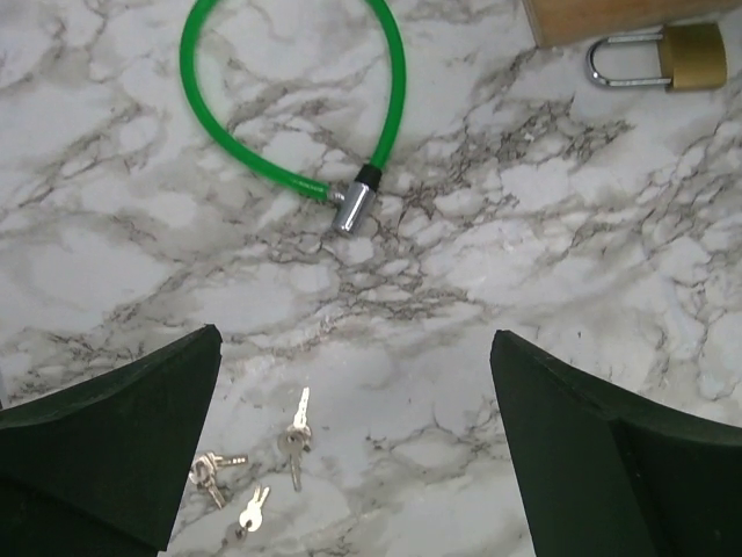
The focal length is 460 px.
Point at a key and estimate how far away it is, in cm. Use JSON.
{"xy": [251, 516], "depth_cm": 33.5}
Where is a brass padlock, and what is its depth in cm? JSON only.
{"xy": [691, 51], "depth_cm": 37.8}
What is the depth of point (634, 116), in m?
0.385
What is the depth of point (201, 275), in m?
0.359
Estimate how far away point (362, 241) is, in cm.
36.5
